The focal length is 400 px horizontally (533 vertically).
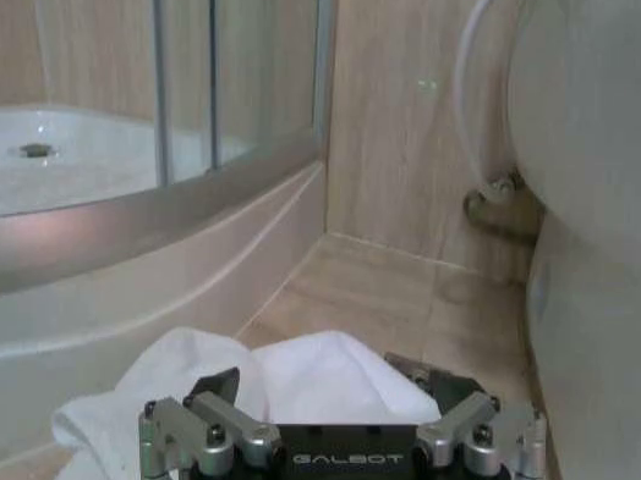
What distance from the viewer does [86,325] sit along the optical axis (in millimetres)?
407

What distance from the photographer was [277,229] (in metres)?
0.70

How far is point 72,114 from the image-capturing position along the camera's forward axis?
101.1cm

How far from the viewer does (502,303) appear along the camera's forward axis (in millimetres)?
746

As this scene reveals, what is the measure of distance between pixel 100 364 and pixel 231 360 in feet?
0.46

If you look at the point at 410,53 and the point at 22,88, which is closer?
the point at 410,53

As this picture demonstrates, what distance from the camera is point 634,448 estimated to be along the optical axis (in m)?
0.30

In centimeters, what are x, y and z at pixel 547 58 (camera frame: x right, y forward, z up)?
(27.0, 47.8, 16.3)

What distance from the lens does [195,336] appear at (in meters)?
0.46

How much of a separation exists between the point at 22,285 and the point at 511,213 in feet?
2.57

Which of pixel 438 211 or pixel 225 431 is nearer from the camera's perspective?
pixel 225 431

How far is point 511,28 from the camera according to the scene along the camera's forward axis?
702mm

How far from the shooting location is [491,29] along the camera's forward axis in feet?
2.33

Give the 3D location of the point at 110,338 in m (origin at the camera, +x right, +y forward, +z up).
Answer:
(-0.227, 0.423, -0.080)

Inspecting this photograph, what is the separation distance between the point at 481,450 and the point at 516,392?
49.4 cm

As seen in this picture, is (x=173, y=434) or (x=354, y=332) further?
(x=354, y=332)

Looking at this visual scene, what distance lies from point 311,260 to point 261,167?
0.23 metres
